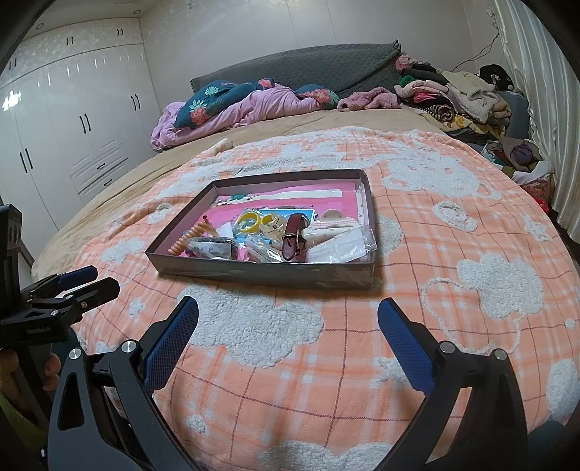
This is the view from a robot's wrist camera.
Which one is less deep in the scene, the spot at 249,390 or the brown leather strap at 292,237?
The spot at 249,390.
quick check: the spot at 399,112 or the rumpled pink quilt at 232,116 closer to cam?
The spot at 399,112.
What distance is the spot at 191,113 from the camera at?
130.9 centimeters.
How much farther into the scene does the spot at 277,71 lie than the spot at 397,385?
154.0 centimeters.
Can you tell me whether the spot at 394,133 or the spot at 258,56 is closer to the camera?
The spot at 394,133.
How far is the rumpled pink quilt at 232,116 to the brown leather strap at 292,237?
150.9 centimeters.
